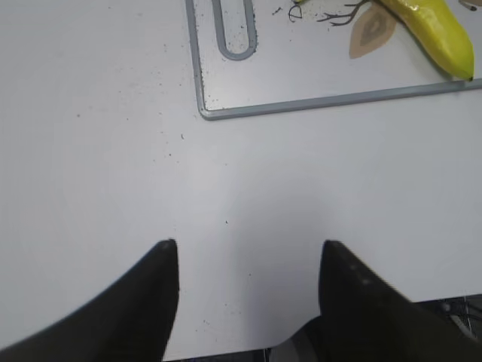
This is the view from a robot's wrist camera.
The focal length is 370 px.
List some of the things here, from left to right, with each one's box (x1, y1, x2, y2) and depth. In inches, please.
white cutting board: [194, 0, 482, 110], 14.9 in
yellow banana: [380, 0, 474, 80], 13.7 in

